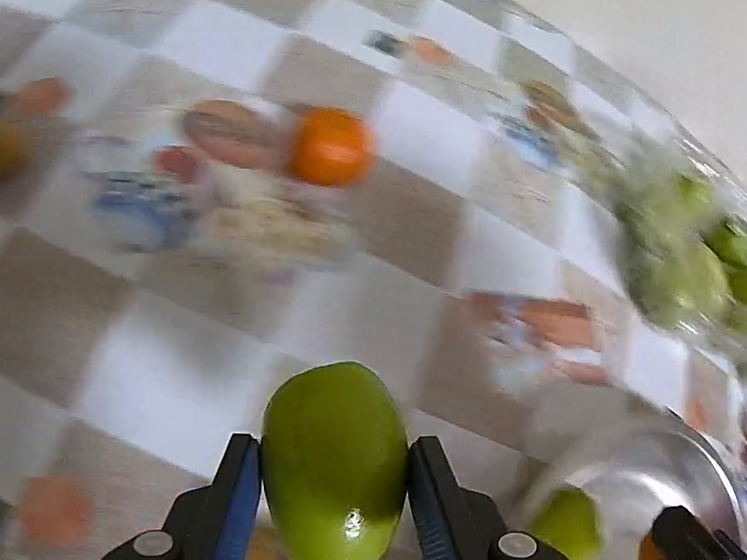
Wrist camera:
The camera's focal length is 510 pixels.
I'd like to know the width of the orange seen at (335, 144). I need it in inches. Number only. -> 1.5
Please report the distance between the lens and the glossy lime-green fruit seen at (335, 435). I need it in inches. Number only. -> 4.3
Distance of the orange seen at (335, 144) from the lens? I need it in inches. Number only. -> 8.8
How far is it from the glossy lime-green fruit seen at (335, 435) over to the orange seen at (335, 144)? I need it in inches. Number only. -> 6.0
